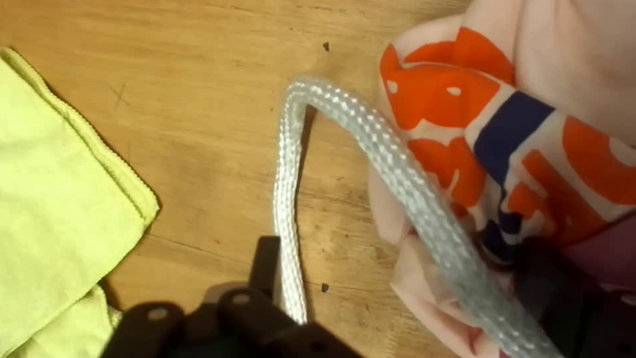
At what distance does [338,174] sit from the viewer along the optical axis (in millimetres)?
279

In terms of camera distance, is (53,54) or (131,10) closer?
(131,10)

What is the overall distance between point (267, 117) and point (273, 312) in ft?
0.610

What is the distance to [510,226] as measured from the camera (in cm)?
16.4

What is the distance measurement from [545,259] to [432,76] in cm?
7.2

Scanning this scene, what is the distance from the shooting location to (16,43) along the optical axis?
0.330m

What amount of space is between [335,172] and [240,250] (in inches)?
3.43

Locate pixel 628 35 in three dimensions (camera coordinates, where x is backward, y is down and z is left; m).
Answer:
(-0.157, -0.045, -0.099)

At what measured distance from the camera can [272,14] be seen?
0.873ft

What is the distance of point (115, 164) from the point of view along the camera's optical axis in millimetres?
325

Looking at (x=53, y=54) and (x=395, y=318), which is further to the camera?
(x=53, y=54)

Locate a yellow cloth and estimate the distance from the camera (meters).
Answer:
(28, 213), 0.341 meters

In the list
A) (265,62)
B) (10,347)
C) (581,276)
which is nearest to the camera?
(581,276)

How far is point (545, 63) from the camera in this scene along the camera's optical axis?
0.167 m

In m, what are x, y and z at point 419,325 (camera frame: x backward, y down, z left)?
(-0.290, 0.088, -0.061)

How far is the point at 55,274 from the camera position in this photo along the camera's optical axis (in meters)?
0.343

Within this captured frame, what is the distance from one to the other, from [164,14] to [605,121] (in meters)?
0.238

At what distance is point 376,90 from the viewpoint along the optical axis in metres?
0.259
